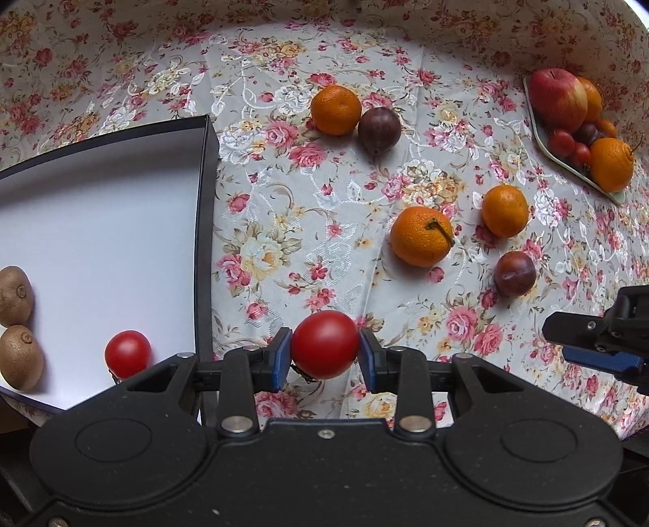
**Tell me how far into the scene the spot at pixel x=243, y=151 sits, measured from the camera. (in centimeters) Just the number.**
21.9

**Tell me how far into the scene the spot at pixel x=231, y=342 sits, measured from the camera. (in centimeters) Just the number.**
18.9

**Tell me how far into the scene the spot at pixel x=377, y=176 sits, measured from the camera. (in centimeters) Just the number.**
22.4

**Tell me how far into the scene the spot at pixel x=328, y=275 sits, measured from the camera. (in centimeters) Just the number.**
20.4

